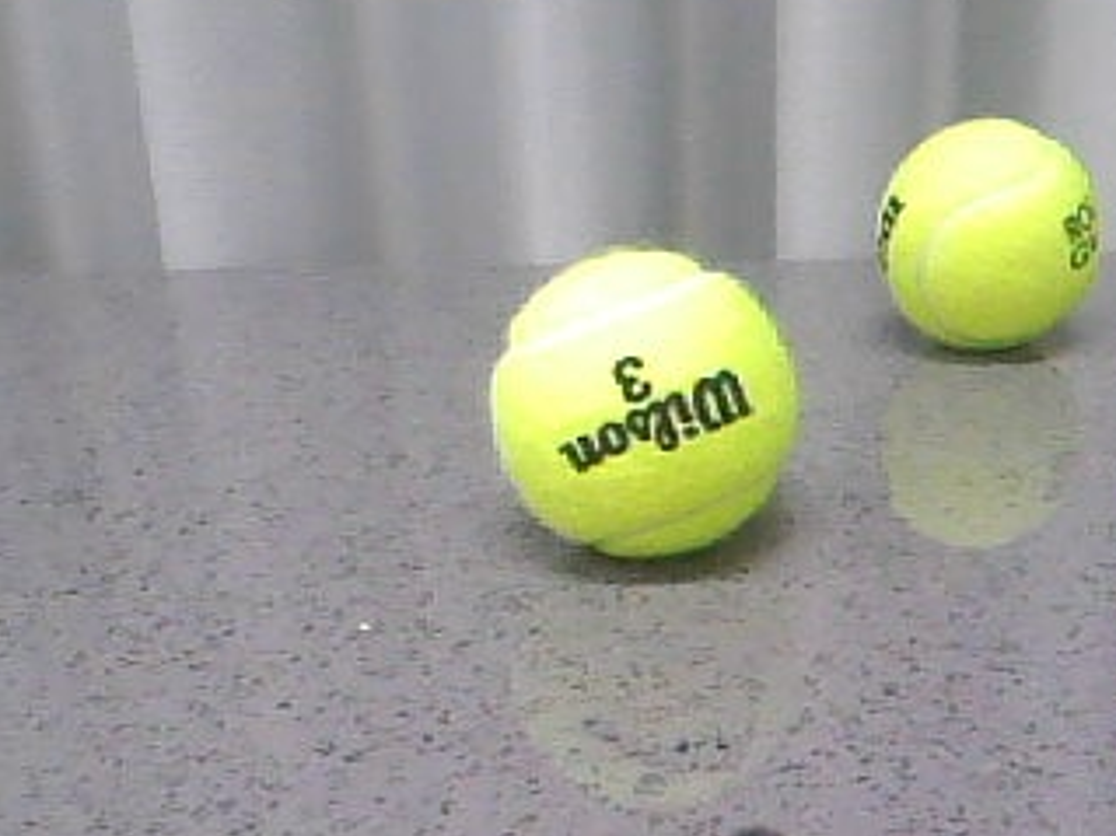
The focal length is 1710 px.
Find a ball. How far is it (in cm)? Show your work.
Location: (645, 379)
Edges: (643, 250), (643, 557)
Apparent size = 557 - 250 = 307 px
Physical size: about 6.8 cm
Depth = focal length * physical size / apparent size = 1710 * 6.8 / 307 = 37.9 cm
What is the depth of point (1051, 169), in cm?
50.5
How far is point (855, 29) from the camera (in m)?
0.628
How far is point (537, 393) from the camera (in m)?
0.369
